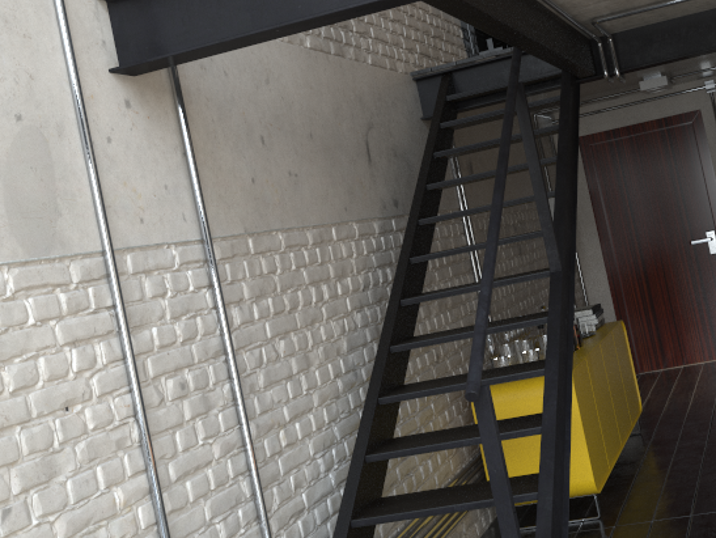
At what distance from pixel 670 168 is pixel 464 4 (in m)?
7.03

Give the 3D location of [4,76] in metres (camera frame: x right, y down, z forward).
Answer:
(-0.90, -0.50, 3.06)

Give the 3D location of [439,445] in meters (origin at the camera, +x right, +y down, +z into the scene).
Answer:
(0.29, 0.62, 4.15)

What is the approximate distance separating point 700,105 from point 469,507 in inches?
276

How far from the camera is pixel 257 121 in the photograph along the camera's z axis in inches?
175

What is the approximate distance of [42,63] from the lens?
3.22 metres

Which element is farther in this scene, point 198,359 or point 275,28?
point 198,359

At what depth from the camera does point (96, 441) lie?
315 cm

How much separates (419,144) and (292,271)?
6.93 feet

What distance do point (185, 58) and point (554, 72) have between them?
302 centimetres

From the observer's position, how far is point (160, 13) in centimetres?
353

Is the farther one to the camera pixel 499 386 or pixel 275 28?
pixel 499 386

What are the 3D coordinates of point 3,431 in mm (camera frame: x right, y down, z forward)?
(-820, 374, 2839)

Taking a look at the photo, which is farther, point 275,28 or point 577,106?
point 577,106

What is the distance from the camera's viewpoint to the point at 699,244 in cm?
1012

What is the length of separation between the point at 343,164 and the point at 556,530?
209 cm

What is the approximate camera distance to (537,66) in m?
6.35

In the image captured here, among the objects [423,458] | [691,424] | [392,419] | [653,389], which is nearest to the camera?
[392,419]

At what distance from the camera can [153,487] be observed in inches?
131

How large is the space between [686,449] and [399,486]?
258 centimetres

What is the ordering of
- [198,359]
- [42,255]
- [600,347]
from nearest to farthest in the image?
[42,255] < [198,359] < [600,347]

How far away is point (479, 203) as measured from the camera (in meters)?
7.44

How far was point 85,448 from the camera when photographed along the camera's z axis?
3104 mm
